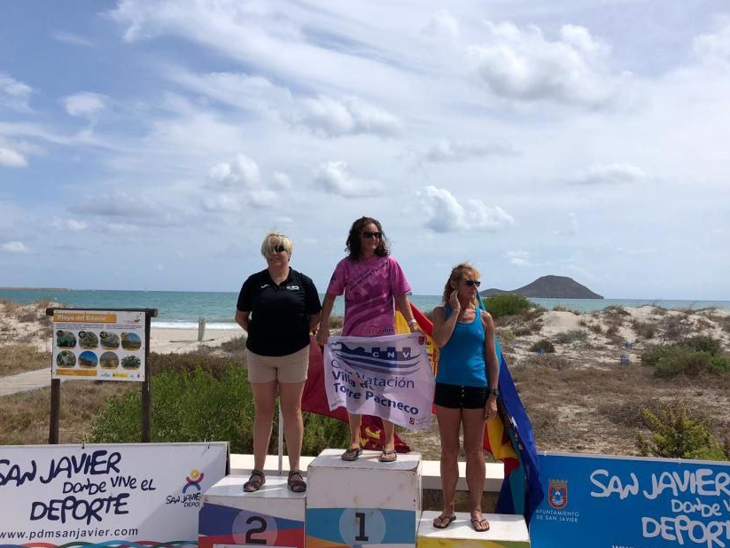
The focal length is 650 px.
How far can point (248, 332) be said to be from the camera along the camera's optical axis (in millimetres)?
4650

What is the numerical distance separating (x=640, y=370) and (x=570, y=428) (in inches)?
268

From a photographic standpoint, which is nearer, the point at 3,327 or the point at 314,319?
the point at 314,319

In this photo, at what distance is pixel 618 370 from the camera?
15218 millimetres

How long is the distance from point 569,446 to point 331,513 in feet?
16.8

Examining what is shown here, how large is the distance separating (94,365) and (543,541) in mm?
3834

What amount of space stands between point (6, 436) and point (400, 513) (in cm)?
597

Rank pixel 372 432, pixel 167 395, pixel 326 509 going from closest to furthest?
pixel 326 509
pixel 372 432
pixel 167 395

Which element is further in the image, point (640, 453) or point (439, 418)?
point (640, 453)

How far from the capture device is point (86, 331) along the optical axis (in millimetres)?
5571

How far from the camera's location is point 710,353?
49.3 feet

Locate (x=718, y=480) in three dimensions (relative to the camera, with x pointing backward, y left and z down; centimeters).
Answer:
(-434, -238, 139)

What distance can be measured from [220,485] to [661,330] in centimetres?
2379

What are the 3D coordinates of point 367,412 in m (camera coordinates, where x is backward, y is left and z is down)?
(-4.78, -0.02, 1.02)

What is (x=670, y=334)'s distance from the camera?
2371cm

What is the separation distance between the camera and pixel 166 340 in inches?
1090

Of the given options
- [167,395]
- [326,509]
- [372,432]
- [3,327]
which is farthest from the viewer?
[3,327]

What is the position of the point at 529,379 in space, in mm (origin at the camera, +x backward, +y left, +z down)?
(-13706, -3472, 2220)

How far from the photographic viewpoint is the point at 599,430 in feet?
30.3

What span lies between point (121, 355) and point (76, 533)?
4.74ft

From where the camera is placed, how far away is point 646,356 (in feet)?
52.7

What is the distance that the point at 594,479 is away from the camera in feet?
14.8
